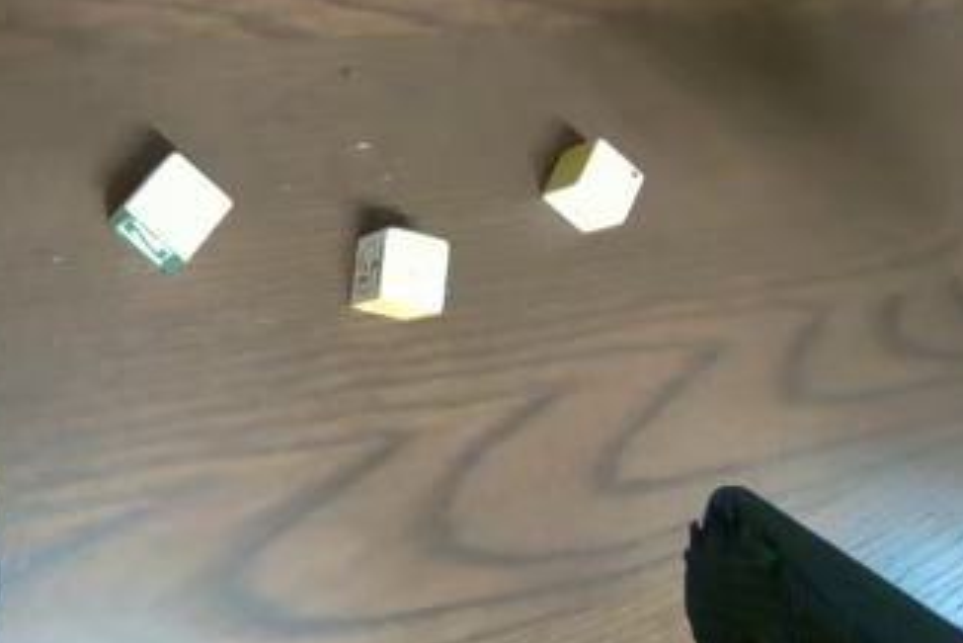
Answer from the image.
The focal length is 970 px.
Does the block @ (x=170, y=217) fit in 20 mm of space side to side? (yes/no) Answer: No
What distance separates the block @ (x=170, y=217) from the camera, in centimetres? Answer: The depth is 35.7 cm.
